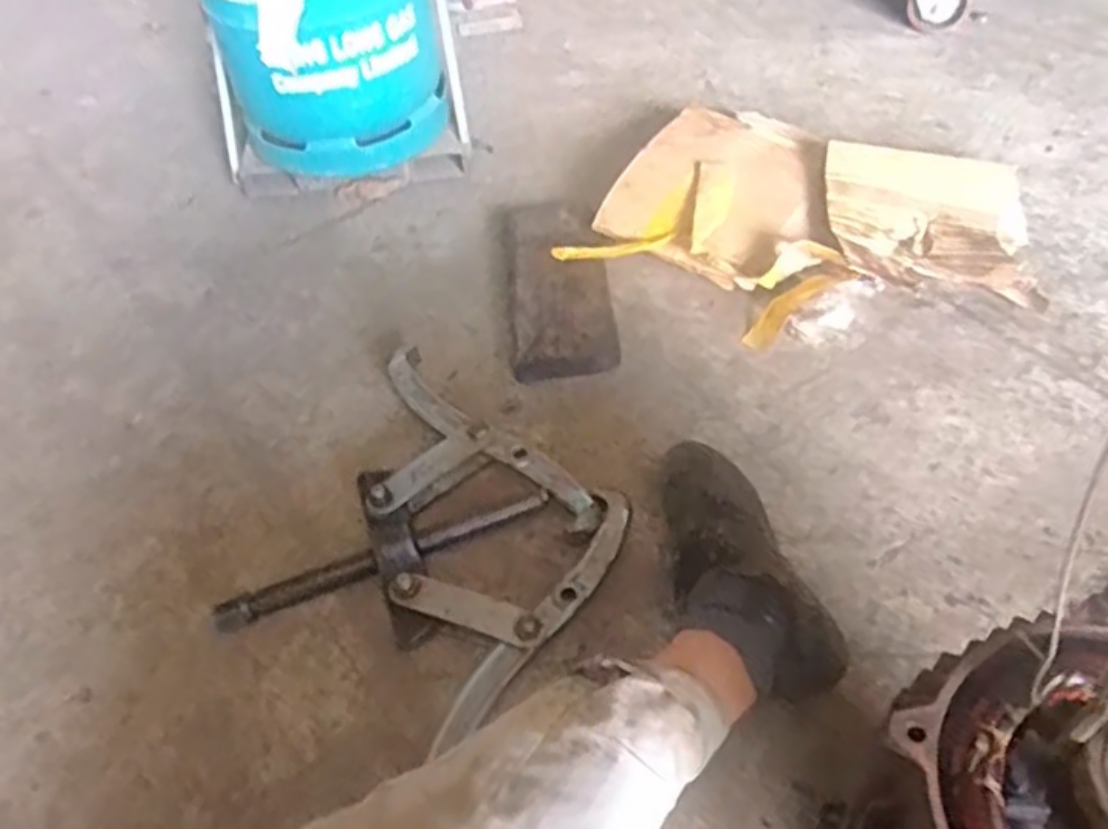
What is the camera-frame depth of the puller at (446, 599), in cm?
89.7
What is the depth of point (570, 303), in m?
1.117
